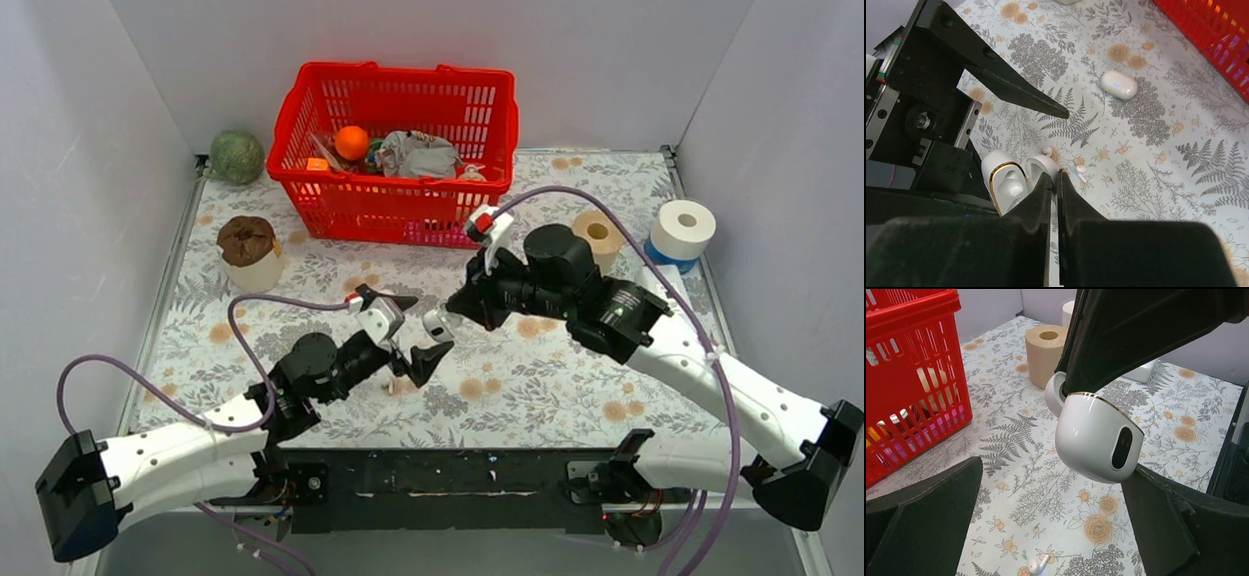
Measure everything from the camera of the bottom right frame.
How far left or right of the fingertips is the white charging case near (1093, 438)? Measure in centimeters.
1.8 centimetres to the right
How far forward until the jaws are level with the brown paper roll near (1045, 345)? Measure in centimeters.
35.5 centimetres
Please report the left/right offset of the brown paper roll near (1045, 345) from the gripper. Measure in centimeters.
1.5 centimetres to the left
